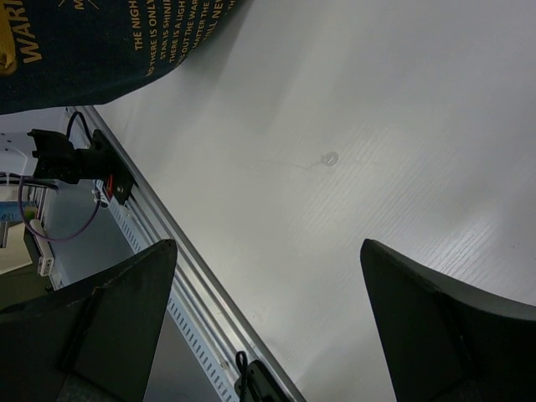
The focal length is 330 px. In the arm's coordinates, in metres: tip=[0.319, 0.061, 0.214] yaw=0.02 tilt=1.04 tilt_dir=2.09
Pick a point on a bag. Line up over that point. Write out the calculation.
Bag: pixel (86, 52)
Spot straight below the gripper: (407, 221)
Gap right in the image ≈ -0.260 m
Gap up in the image ≈ 0.173 m
Image right, in the arm's axes = (cos(yaw), sin(yaw)) = (cos(0.02), sin(0.02)) = (1.000, 0.020)
Image up, in the arm's axes = (-sin(yaw), cos(yaw)) = (-0.020, 1.000)
Move = gap right * image right + gap up * image up = -0.260 * (1.000, 0.020) + 0.173 * (-0.020, 1.000) = (-0.263, 0.168) m
Goal = tip + move = (0.319, 0.061) + (-0.263, 0.168) = (0.056, 0.229) m
Distance to move = sqrt((-0.263)^2 + 0.168^2) = 0.312 m
Lined up before moving (within 0.02 m)? 0.312 >= 0.02, so no
